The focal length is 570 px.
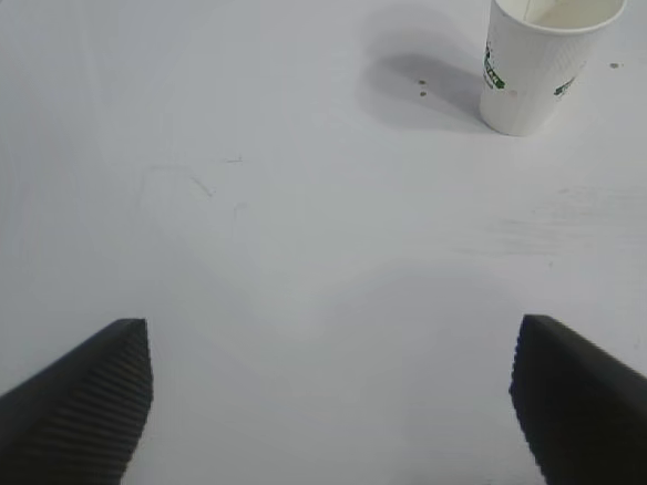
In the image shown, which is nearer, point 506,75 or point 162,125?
point 506,75

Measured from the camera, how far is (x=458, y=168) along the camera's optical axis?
0.436m

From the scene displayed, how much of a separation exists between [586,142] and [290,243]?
244 mm

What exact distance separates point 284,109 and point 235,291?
6.88 inches

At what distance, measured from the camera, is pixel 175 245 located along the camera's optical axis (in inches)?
16.33

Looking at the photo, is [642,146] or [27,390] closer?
[27,390]

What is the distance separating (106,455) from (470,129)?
408mm

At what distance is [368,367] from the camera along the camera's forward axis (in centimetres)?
35.7

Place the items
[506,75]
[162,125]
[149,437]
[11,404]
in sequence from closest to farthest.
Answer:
[11,404] → [149,437] → [506,75] → [162,125]

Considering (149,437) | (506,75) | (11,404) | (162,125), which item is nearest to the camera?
(11,404)

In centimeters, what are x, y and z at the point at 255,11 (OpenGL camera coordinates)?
(-6.6, 22.6, -55.4)

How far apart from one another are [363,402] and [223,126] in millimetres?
255

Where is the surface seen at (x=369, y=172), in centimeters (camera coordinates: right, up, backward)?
(3.6, 5.5, -44.0)

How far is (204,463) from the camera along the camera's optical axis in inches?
13.15

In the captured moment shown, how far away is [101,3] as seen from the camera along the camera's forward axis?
1.878ft

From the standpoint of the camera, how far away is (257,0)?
56.3 cm

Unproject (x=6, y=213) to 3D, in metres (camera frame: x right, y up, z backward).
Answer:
(-0.239, 0.022, -0.439)

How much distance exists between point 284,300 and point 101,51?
0.320 metres

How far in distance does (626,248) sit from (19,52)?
0.545 meters

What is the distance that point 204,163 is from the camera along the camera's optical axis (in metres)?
0.455

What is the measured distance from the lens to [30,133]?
48.3cm

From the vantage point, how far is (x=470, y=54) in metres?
0.506
